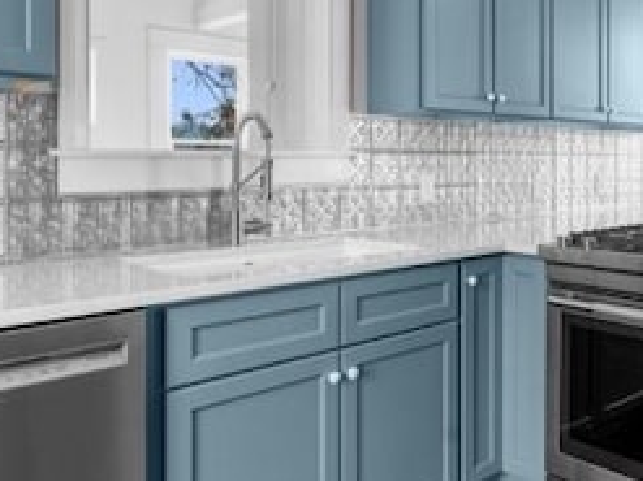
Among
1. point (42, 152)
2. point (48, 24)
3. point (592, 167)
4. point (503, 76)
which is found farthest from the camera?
point (592, 167)

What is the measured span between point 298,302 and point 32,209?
78 centimetres

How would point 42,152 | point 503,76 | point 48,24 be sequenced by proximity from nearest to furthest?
point 48,24 < point 42,152 < point 503,76

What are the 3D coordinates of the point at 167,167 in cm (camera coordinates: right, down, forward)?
(-44, -23, 236)

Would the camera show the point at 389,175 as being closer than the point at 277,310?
No

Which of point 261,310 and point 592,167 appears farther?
point 592,167

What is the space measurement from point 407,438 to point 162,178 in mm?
1082

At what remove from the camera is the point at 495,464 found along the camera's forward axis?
7.99 ft

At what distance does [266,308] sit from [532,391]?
1.00 meters

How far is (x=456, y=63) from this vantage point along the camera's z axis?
263cm

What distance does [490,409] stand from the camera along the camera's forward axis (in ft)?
7.90

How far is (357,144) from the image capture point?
2.80 m

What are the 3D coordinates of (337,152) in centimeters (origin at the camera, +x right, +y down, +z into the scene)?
(8, -33, 270)

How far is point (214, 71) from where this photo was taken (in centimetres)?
250

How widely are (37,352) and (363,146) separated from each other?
1.55 meters

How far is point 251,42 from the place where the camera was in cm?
259

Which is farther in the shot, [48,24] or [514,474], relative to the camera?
[514,474]

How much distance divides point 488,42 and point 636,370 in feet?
4.65

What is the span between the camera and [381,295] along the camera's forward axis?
6.81 ft

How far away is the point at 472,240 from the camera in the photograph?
2.42 m

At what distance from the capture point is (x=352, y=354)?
2026 millimetres

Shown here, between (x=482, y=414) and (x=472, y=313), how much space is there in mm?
351

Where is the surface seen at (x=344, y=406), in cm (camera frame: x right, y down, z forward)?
(8, 45, 203)
